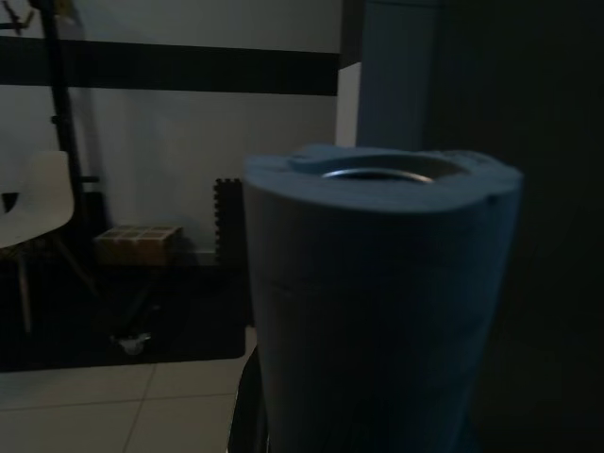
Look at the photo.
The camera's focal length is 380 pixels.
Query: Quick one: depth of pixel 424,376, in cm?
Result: 6.7
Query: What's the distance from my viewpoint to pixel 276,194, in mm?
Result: 63
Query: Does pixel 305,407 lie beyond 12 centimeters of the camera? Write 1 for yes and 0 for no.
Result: 0
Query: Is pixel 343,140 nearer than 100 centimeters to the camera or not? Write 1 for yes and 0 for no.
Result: 1
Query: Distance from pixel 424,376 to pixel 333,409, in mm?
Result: 18
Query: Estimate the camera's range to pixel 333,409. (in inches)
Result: 2.8
